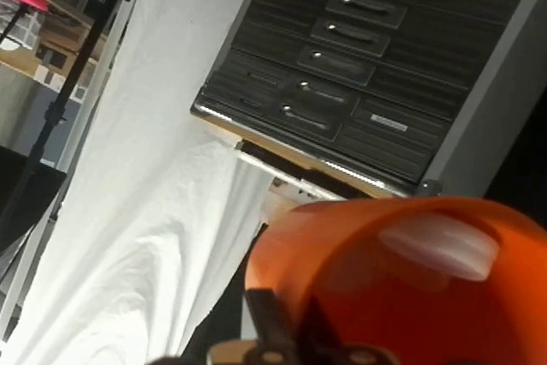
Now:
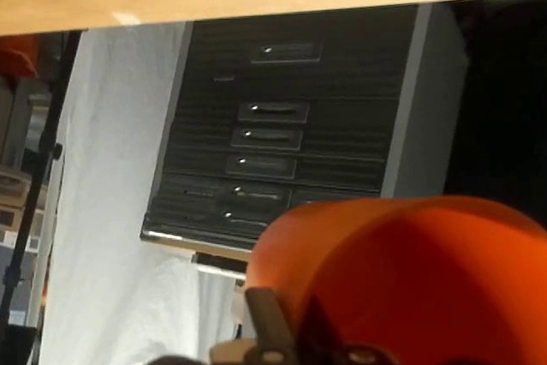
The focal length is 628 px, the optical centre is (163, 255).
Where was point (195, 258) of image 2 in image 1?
[240, 145]
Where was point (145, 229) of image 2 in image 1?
[198, 102]
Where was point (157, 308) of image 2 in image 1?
[187, 188]
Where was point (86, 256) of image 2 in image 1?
[130, 116]
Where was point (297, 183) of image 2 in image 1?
[367, 92]
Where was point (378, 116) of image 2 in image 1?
[477, 39]
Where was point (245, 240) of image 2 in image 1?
[296, 138]
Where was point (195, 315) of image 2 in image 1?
[222, 204]
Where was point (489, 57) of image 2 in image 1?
out of view
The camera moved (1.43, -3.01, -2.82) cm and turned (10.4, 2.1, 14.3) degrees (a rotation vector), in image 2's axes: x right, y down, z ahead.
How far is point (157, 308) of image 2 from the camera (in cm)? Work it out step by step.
Same point in image 1: (187, 188)
Lens distortion: small
Without the rotation = (187, 188) rotated by (-10.4, -2.1, -14.3) degrees = (161, 300)
Shift in y = 300 − 308 = -8 px, too small to triangulate
Depth by eye ≈ 207.5 cm
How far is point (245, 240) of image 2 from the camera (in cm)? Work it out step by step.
Same point in image 1: (296, 138)
Lens distortion: small
Without the rotation = (296, 138) rotated by (-10.4, -2.1, -14.3) degrees = (252, 227)
Shift in y = 227 − 240 = -13 px
Pixels from centre = 227 − 255 = -28 px
Depth = (focal length × move down − pixels from centre × move ahead) / shift = (628 × (-3.01) − (-28) × (-2.82)) / (-13) = (-1890.28 − 78.96) / (-13) = -1969.24 / (-13) = 151.5 cm
